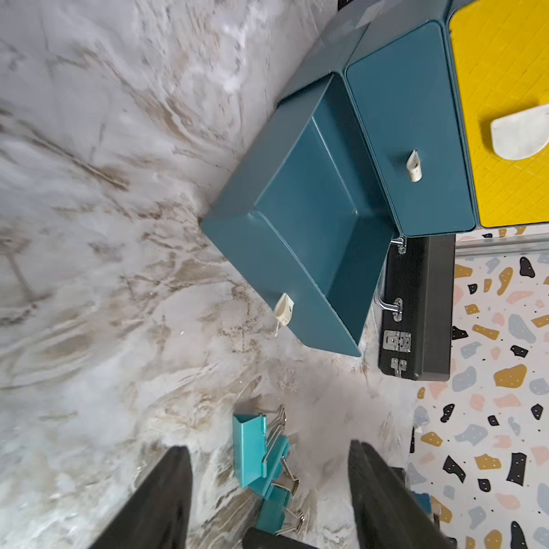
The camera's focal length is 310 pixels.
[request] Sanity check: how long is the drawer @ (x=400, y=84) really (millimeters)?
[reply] 176 mm
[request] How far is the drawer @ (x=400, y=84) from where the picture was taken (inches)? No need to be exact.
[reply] 9 in
